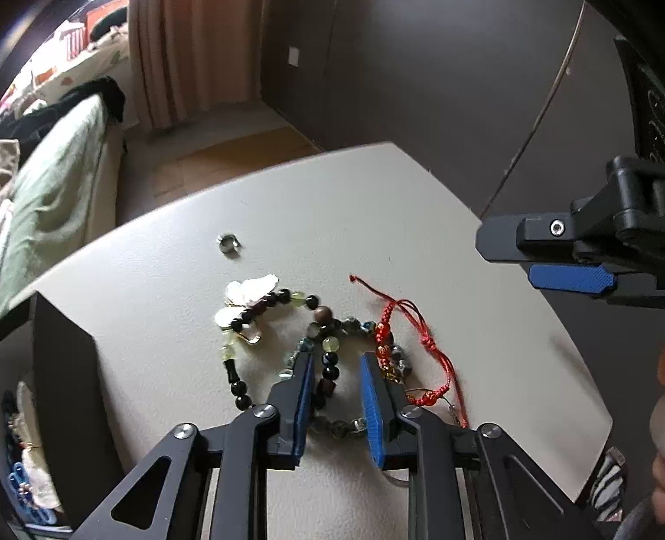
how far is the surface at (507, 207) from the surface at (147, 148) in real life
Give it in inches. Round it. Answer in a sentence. The 3D distance between the surface at (147, 148) and the surface at (507, 207) comes to 58 inches.
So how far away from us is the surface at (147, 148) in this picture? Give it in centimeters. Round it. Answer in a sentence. The depth of the surface at (147, 148) is 100 centimeters.
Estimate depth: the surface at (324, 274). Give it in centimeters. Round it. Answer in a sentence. The range from the camera to the surface at (324, 274) is 16 centimeters.
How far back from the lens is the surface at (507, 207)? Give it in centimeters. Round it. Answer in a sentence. Looking through the camera, the surface at (507, 207) is about 47 centimeters away.
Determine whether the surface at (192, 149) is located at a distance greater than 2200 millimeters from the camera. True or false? false
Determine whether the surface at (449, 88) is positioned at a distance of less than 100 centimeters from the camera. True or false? true
